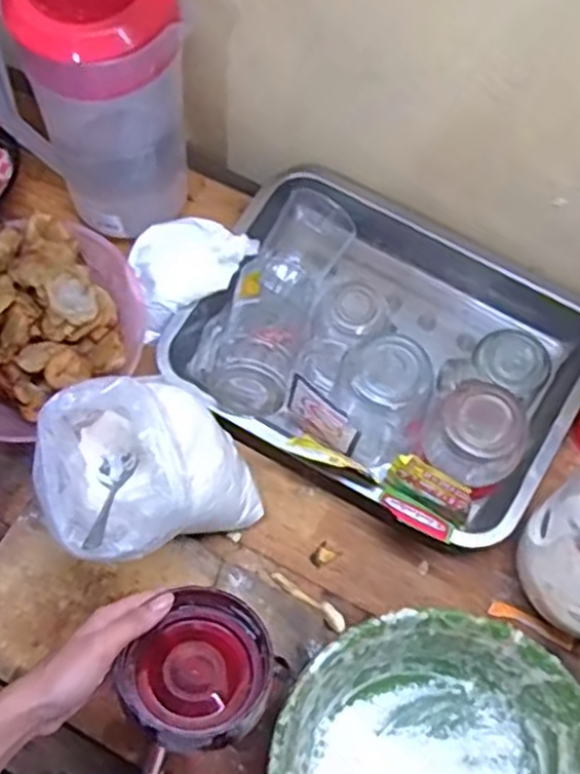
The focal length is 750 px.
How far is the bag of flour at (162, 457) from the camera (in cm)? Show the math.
Edge pixels: (31, 479), (253, 479)
True size ≈ 17.5 cm
Size in pixels = 253 - 31 = 222 px
Depth = focal length · true size / size in pixels = 750 · 17.5 / 222 = 59.1 cm
